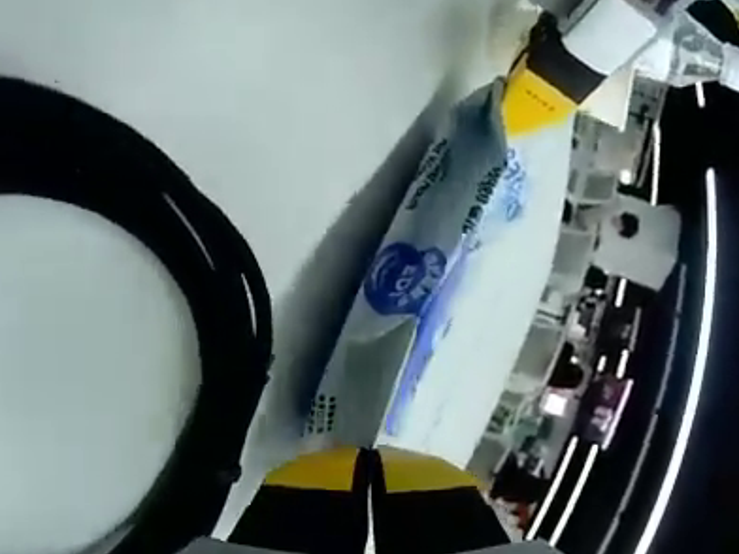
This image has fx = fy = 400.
**Which one is closer to the lens, pixel (417,300) or pixel (628,227), in this image?**
pixel (417,300)

**Now determine: pixel (249,31) or pixel (404,262), which is farther from the camera?**
pixel (404,262)

**What's the straight distance from pixel (249,31) over to pixel (628,227)? [inches] Just the number.**
156.8

**How far would I have to move to get from pixel (655,89) to pixel (100,306) in a straight line? [inches] Just the number.**
232.4

